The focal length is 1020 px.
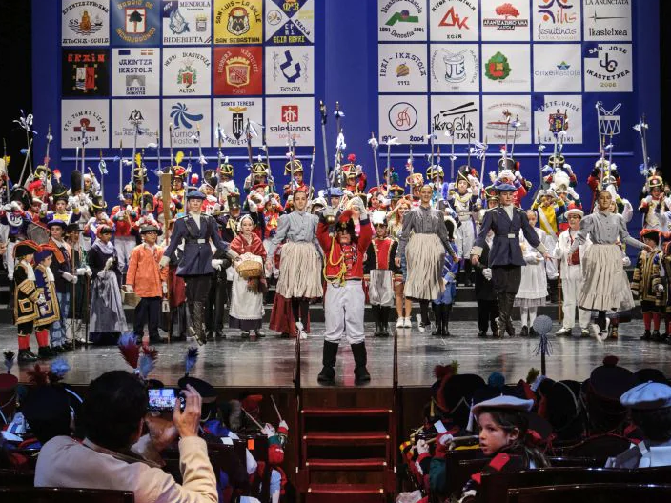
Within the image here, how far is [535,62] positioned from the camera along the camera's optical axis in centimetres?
1635

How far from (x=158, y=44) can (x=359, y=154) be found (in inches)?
146

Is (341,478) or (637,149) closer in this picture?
(341,478)

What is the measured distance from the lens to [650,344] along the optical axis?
9.48 m

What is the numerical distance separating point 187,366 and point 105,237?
536cm

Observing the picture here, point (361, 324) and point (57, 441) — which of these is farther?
point (361, 324)

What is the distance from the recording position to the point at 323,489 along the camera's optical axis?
7.03m

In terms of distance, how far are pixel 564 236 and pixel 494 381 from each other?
6.22 m

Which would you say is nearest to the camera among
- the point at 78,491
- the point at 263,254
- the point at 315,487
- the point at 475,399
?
the point at 78,491

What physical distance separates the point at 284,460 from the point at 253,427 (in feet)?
2.37

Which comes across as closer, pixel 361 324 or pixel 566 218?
pixel 361 324

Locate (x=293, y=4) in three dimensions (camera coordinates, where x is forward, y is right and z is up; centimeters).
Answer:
(1619, -67, 393)

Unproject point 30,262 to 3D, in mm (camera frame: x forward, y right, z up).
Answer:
(9181, -2726, -98)

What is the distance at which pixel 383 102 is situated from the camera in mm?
16326

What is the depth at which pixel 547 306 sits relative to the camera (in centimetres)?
1147

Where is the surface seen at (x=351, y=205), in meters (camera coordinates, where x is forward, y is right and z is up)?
(8.37, 0.13, 0.38)

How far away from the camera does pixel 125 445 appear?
274cm

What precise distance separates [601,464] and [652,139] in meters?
13.3

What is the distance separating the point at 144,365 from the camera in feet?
13.9

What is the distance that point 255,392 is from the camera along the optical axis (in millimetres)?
6987

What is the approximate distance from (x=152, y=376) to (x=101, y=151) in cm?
914

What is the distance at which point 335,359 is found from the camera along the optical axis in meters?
7.94

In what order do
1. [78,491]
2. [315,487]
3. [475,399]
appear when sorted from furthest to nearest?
[315,487], [475,399], [78,491]
